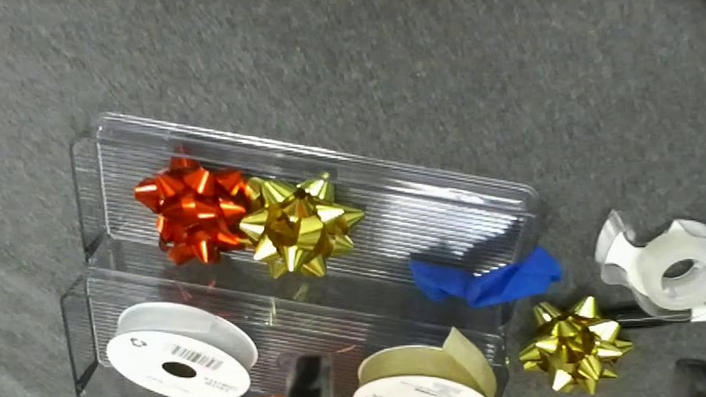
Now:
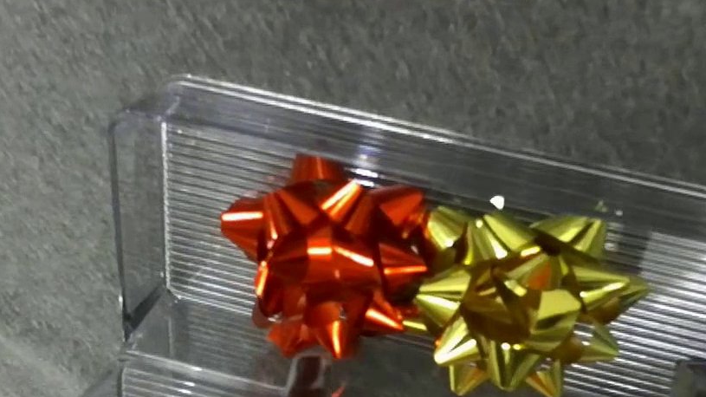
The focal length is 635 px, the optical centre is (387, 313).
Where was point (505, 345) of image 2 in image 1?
[291, 248]
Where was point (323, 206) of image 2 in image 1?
[188, 181]
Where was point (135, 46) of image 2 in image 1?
[77, 98]
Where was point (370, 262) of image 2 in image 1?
[216, 209]
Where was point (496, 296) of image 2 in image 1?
[285, 223]
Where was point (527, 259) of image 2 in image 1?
[291, 202]
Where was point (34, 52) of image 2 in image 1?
[18, 102]
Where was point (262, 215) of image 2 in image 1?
[156, 187]
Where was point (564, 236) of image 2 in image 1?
[309, 189]
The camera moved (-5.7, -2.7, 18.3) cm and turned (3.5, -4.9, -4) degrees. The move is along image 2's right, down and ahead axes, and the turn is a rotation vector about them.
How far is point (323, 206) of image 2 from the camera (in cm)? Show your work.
Same point in image 1: (188, 181)
Lens distortion: small
With the camera's turn undone = (188, 181) rotated by (-3.5, 4.9, 4) degrees = (256, 212)
Parallax in x = 256 - 323 = -67 px
Pixels from centre = 256 - 387 = -131 px
Depth = (focal length · move right - pixels from centre · move ahead) / parallax = (635 · (-5.7) - (-131) · 18.3) / (-67) = (-3619.5 - (-2397.3)) / (-67) = -1222.2 / (-67) = 18.2 cm
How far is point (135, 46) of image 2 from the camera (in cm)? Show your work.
Same point in image 1: (77, 98)
Lens distortion: small
With the camera's turn undone = (77, 98) rotated by (-3.5, 4.9, 4) degrees = (160, 129)
Parallax in y = 129 - 46 = 83 px
Pixels from centre = 129 - 313 = -184 px
Depth = (focal length · move down - pixels from centre · move ahead) / parallax = (635 · (-2.7) - (-184) · 18.3) / 83 = (-1714.5 - (-3367.2)) / 83 = 1652.7 / 83 = 19.9 cm
